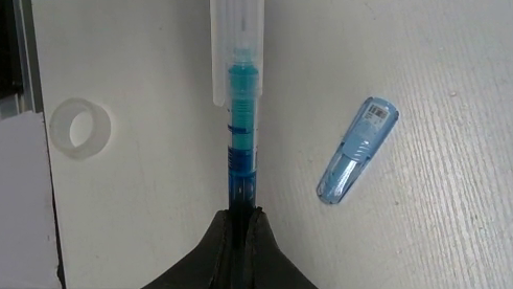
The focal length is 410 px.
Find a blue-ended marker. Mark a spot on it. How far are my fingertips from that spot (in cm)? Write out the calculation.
Where the fingertips would meet: at (244, 222), depth ≈ 14.9 cm
Blue-ended marker: at (373, 123), depth ≈ 29.7 cm
Forward = object depth - fingertip depth = 29.7 - 14.9 = 14.8 cm
Right of the fingertips ≈ 8.8 cm
Down from the fingertips ≈ -5.5 cm
Straight-line distance = √(forward² + right² + down²) = √(14.8² + 8.8² + (-5.5)²) = 18.1 cm
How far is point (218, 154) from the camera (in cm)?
34.0
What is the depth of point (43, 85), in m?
0.40
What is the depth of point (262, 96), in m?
0.34
